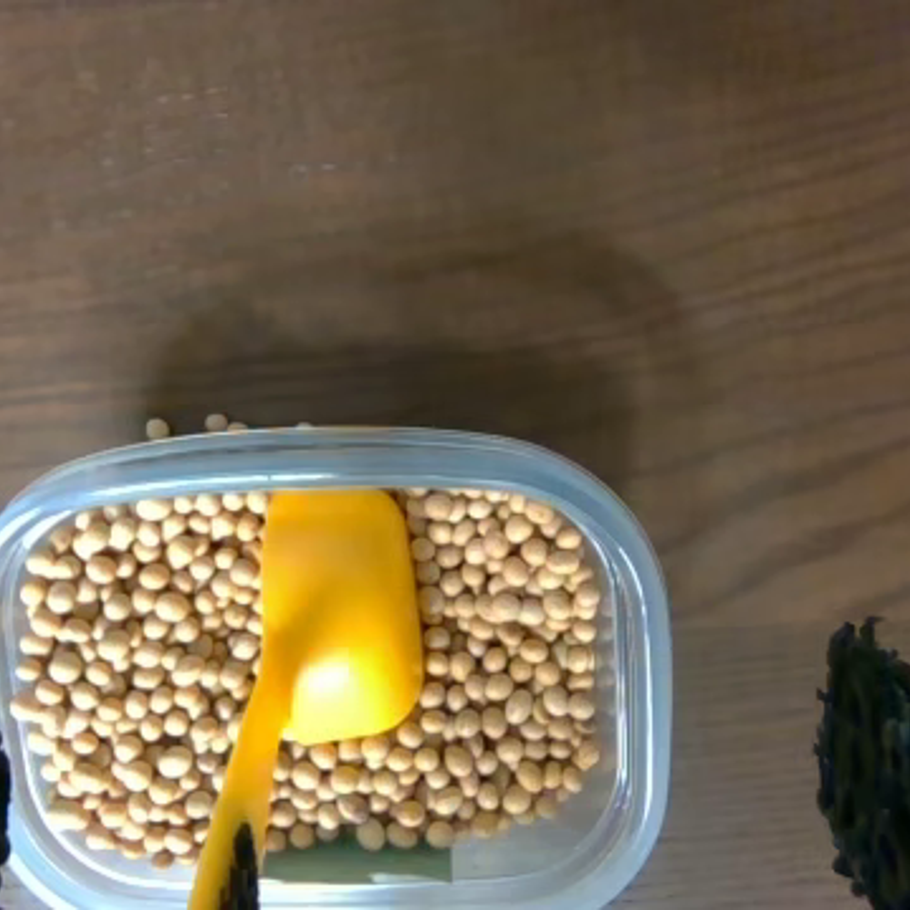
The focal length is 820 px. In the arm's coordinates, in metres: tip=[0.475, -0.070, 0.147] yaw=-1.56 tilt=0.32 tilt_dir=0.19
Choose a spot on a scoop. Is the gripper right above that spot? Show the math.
Scoop: at (342, 633)
Spot straight below the gripper: (408, 547)
Offset right in the image ≈ -0.014 m
Offset up in the image ≈ -0.016 m
Image right, in the arm's axes = (cos(yaw), sin(yaw)) = (cos(-1.56), sin(-1.56)) = (0.011, -1.000)
Image up, in the arm's axes = (-sin(yaw), cos(yaw)) = (1.000, 0.011)
Move = offset right × image right + offset up × image up = -0.014 × (0.011, -1.000) + (-0.016) × (1.000, 0.011) = (-0.016, 0.014) m
Target = tip + move = (0.475, -0.070) + (-0.016, 0.014) = (0.459, -0.056) m
Distance to move = √((-0.016)² + 0.014²) = 0.021 m
Lined up (within 0.02 m)? 0.021 ≥ 0.02, so no
